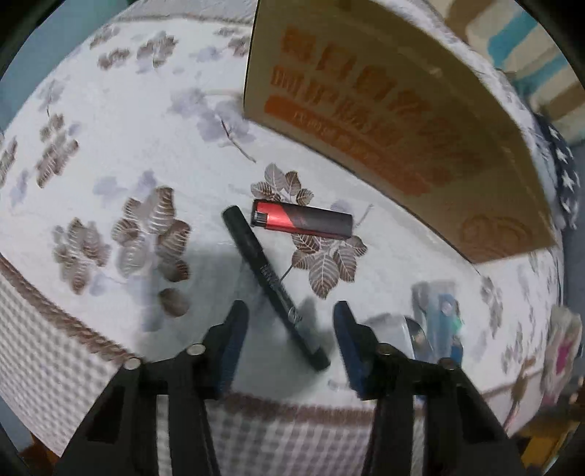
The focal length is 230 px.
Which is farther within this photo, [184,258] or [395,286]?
[395,286]

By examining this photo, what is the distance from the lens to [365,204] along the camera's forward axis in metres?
0.189

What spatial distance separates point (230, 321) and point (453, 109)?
17.1cm

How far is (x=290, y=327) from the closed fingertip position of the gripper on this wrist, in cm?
2.7

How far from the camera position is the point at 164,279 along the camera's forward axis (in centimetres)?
13.7

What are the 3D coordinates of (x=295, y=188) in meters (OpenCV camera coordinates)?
(0.005, -0.049, 0.175)

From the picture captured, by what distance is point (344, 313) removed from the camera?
10.6cm

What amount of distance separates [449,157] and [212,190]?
0.582 ft

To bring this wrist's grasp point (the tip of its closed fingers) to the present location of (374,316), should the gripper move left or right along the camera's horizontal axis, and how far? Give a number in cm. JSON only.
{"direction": "right", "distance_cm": 7.1}

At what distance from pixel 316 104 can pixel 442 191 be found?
0.410 ft

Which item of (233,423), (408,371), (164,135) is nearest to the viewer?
(408,371)

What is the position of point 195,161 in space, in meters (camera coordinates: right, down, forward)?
(-0.074, -0.070, 0.158)

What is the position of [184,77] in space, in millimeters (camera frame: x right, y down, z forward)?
(-114, -187, 171)

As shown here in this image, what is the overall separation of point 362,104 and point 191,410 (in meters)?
0.178

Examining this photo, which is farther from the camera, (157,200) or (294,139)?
(294,139)

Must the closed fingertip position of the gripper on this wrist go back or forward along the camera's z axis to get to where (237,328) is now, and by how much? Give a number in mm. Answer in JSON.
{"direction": "back", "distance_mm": 33}

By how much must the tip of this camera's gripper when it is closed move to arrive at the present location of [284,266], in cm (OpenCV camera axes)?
(-0.3, -2.3, 3.1)

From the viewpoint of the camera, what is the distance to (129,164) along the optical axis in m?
0.142

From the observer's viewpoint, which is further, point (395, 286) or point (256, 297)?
point (395, 286)

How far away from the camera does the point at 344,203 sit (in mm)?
184

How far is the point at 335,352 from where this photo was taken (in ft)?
0.518

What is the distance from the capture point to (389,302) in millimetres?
178

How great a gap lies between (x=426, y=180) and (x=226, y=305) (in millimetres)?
182

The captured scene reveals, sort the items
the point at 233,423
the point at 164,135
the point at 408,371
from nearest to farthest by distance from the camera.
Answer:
the point at 408,371 < the point at 233,423 < the point at 164,135

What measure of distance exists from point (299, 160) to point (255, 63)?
3.55 inches

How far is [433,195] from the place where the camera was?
0.165 metres

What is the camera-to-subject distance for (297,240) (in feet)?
0.551
